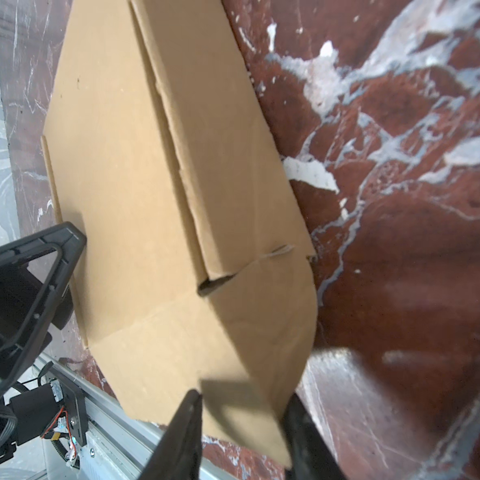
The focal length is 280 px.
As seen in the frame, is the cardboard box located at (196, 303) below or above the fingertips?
Above.
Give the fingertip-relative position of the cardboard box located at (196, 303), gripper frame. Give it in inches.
0.5 inches to the left, 1.5 inches up, 0.1 inches forward.
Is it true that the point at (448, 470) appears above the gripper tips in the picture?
No.
